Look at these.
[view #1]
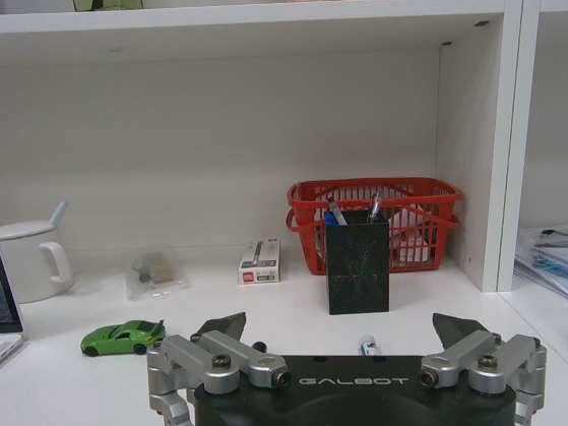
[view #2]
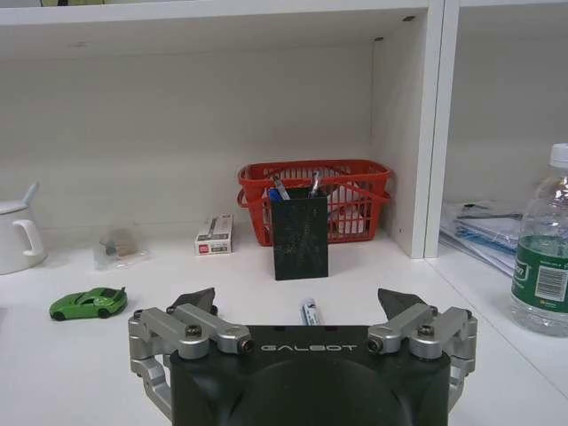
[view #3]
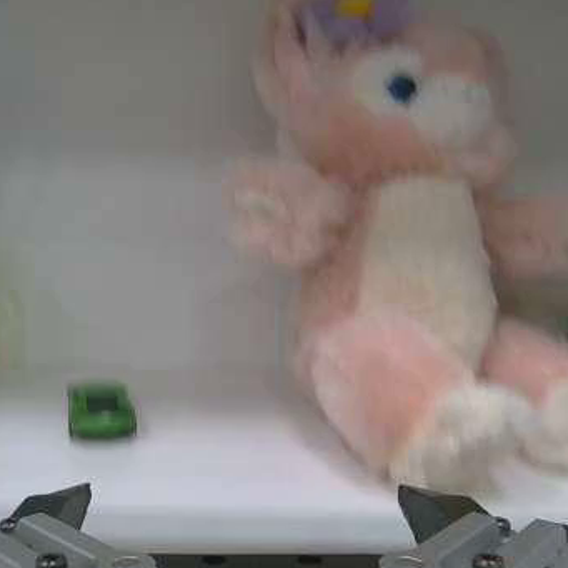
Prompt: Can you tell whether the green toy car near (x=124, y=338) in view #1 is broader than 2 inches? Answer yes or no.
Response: no

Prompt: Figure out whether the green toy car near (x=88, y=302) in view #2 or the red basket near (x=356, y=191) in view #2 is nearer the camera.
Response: the green toy car

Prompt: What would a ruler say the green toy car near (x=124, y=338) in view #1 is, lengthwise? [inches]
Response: 3.4 inches, roughly.

